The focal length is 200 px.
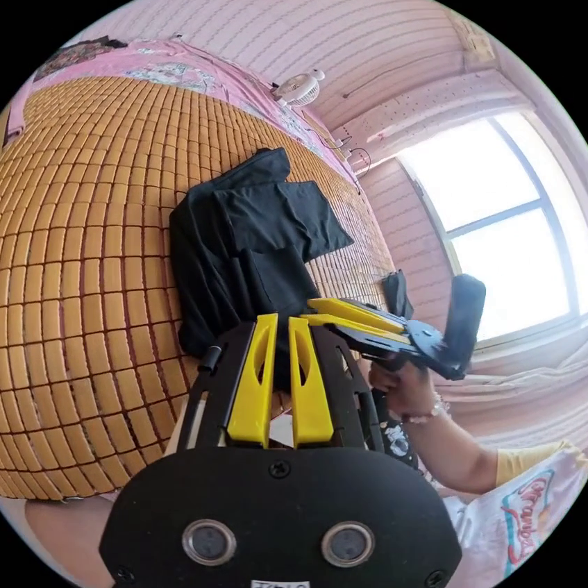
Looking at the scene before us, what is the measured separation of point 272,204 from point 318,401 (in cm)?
39.7

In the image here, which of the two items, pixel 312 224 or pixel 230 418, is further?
pixel 312 224

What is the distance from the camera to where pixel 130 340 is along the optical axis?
153 mm

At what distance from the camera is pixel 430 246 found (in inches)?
56.40

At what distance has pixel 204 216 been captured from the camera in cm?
25.3

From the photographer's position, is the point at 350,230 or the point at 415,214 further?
the point at 415,214

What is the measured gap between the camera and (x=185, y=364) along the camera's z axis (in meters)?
0.188

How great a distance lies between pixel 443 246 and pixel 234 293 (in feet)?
5.885

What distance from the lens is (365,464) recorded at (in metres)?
0.041

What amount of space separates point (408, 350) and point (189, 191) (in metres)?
0.341

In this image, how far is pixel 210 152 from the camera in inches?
12.97

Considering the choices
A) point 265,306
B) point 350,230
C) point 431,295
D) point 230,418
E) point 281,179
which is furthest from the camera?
point 431,295

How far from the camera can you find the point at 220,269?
0.783ft

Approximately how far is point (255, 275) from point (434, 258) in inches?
67.63

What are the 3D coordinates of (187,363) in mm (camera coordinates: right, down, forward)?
(-119, 76, 191)

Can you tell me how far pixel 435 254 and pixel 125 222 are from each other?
1.878 metres

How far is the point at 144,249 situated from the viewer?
192mm

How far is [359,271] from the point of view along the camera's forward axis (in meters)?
0.654

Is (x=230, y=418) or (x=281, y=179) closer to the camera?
(x=230, y=418)

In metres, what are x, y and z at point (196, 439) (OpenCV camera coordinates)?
(-0.034, 0.050, 0.051)

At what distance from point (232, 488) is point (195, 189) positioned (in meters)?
0.332

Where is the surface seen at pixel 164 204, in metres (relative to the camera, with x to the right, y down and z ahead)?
(-0.181, -0.132, 0.227)

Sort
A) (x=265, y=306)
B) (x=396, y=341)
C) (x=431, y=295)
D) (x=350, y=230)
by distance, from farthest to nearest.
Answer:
(x=431, y=295), (x=350, y=230), (x=265, y=306), (x=396, y=341)
